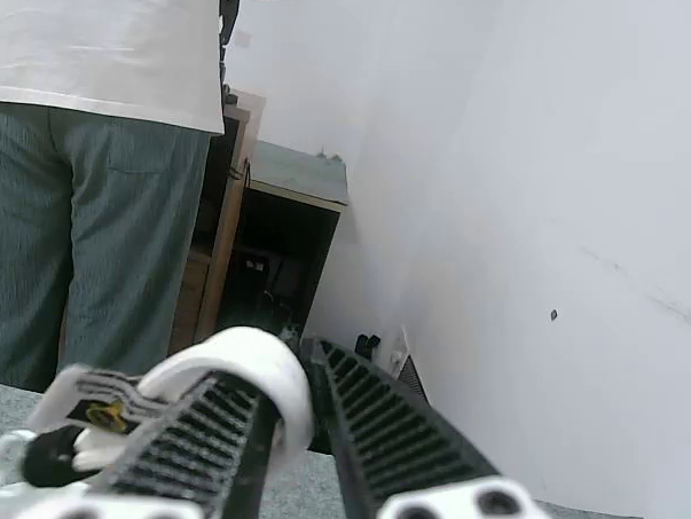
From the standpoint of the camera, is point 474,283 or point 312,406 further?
point 474,283

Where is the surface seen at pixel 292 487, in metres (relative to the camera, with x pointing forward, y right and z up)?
(0.485, -0.049, -0.212)

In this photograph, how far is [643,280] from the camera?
25.76 inches

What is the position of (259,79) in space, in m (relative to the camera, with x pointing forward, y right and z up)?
(1.517, -0.252, 0.527)

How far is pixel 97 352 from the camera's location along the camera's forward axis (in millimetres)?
821

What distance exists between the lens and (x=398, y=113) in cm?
148.9

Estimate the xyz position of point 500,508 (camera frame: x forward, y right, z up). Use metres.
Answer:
(0.078, 0.023, -0.037)

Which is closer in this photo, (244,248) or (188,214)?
(188,214)

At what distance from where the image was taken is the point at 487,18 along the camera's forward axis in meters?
1.362

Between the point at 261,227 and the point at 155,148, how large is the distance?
77.1cm

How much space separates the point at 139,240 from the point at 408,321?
868mm

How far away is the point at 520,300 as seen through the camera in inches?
36.12

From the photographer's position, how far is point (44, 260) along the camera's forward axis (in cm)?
76.8

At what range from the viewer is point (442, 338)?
3.957ft

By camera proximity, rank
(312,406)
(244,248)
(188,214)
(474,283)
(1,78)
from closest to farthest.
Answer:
(312,406)
(1,78)
(188,214)
(474,283)
(244,248)

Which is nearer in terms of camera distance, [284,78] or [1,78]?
[1,78]

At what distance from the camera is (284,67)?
150.2cm

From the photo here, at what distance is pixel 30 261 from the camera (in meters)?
0.757

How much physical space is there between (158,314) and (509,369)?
599 millimetres

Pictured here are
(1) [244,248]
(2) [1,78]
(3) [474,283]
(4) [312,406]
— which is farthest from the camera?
(1) [244,248]

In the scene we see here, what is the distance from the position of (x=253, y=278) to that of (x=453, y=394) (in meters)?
0.717

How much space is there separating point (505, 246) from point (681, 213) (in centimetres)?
40.5

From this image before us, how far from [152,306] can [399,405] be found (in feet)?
2.586
